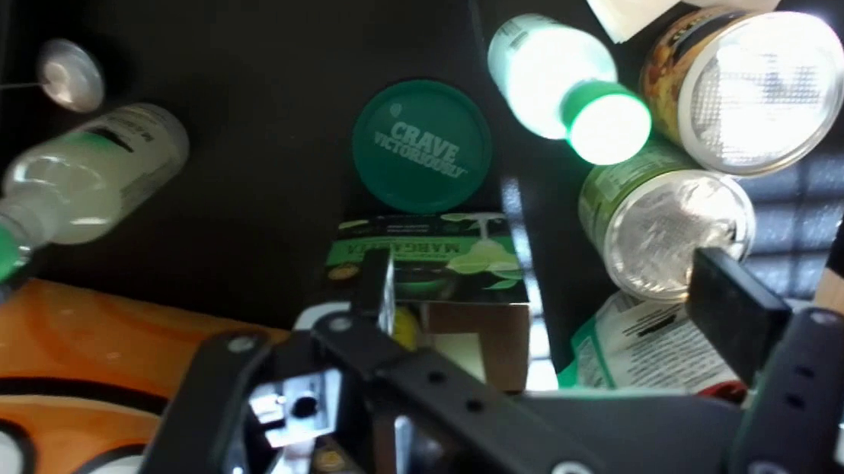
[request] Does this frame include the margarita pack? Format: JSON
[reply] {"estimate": true}
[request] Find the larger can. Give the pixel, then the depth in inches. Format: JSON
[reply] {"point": [763, 93], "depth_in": 11}
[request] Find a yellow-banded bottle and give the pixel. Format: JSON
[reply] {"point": null}
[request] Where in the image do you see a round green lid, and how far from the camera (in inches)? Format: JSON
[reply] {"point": [422, 147], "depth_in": 14}
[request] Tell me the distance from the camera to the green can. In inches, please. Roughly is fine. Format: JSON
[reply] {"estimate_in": 13}
